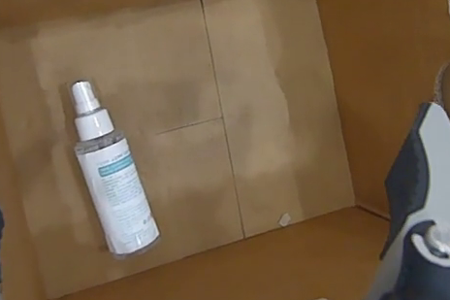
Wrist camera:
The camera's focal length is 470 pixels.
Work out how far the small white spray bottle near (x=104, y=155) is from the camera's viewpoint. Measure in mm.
Looks like 344 millimetres.
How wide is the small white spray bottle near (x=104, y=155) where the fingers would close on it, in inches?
My estimate is 1.5 inches.
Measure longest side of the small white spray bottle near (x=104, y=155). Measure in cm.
close to 13.6 centimetres
